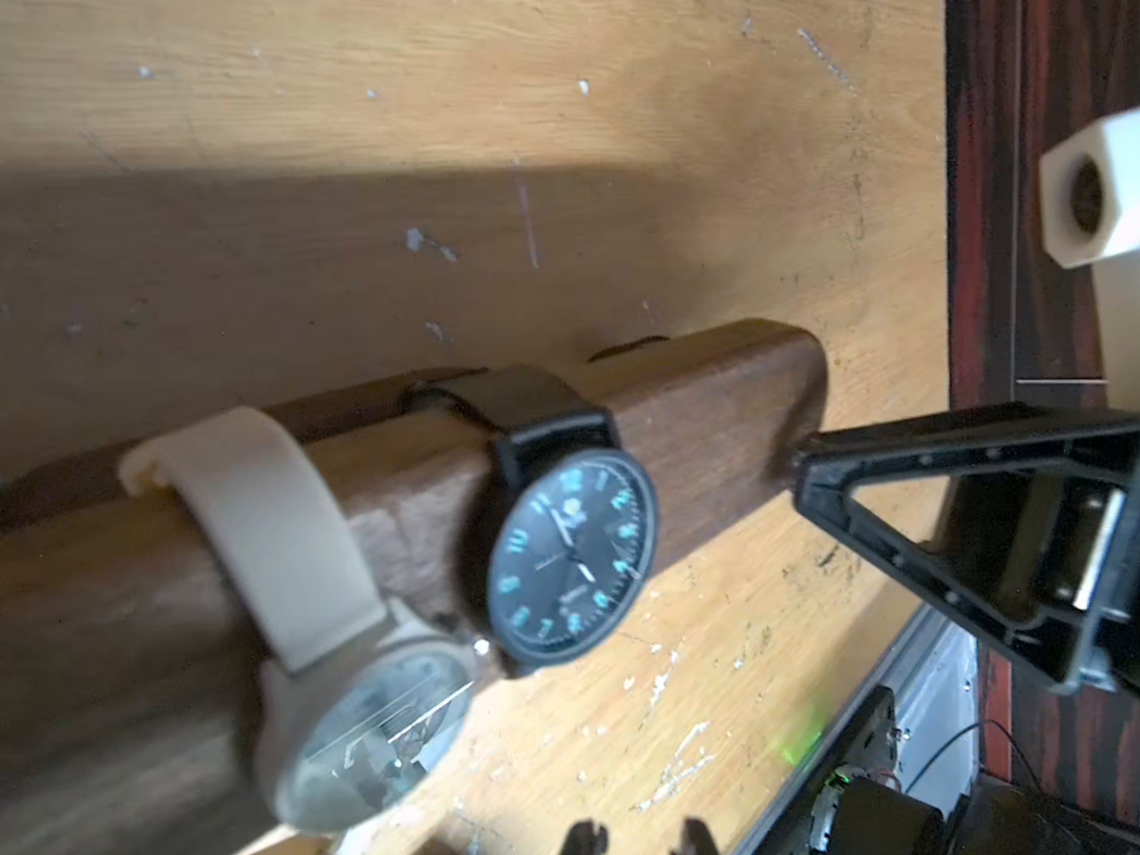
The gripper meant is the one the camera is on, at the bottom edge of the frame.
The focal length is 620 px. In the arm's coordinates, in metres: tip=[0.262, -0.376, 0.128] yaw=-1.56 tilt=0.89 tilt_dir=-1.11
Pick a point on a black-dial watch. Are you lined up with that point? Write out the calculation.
Black-dial watch: pixel (570, 510)
Spot straight below the gripper: (318, 657)
Gap right in the image ~ 0.007 m
Gap up in the image ~ 0.046 m
Image right, in the arm's axes = (cos(yaw), sin(yaw)) = (cos(-1.56), sin(-1.56)) = (0.011, -1.000)
Image up, in the arm's axes = (-sin(yaw), cos(yaw)) = (1.000, 0.011)
Move = gap right * image right + gap up * image up = 0.007 * (0.011, -1.000) + 0.046 * (1.000, 0.011) = (0.046, -0.006) m
Target = tip + move = (0.262, -0.376) + (0.046, -0.006) = (0.308, -0.382) m
Length of the move = sqrt(0.046**2 + (-0.006)**2) = 0.046 m
Lined up (within 0.02 m)? 0.046 >= 0.02, so no
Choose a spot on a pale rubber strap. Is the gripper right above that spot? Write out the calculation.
Pale rubber strap: pixel (237, 469)
Spot straight below the gripper: (318, 657)
Gap right in the image ~ -0.039 m
Gap up in the image ~ 0.055 m
Image right, in the arm's axes = (cos(yaw), sin(yaw)) = (cos(-1.56), sin(-1.56)) = (0.011, -1.000)
Image up, in the arm's axes = (-sin(yaw), cos(yaw)) = (1.000, 0.011)
Move = gap right * image right + gap up * image up = -0.039 * (0.011, -1.000) + 0.055 * (1.000, 0.011) = (0.055, 0.040) m
Target = tip + move = (0.262, -0.376) + (0.055, 0.040) = (0.317, -0.336) m
Length of the move = sqrt(0.055**2 + 0.040**2) = 0.068 m
Lined up (within 0.02 m)? 0.068 >= 0.02, so no
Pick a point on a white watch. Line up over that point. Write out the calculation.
White watch: pixel (367, 677)
Spot straight below the gripper: (318, 657)
Gap right in the image ~ -0.029 m, after correcting for the viewing angle (in raw pixels, the point is right of the landing spot)
Gap up in the image ~ 0.028 m, after correcting for the viewing angle (in raw pixels, the point is below the landing spot)
Image right, in the arm's axes = (cos(yaw), sin(yaw)) = (cos(-1.56), sin(-1.56)) = (0.011, -1.000)
Image up, in the arm's axes = (-sin(yaw), cos(yaw)) = (1.000, 0.011)
Move = gap right * image right + gap up * image up = -0.029 * (0.011, -1.000) + 0.028 * (1.000, 0.011) = (0.028, 0.029) m
Target = tip + move = (0.262, -0.376) + (0.028, 0.029) = (0.290, -0.347) m
Length of the move = sqrt(0.028**2 + 0.029**2) = 0.040 m
Lined up before moving (within 0.02 m)? 0.040 >= 0.02, so no
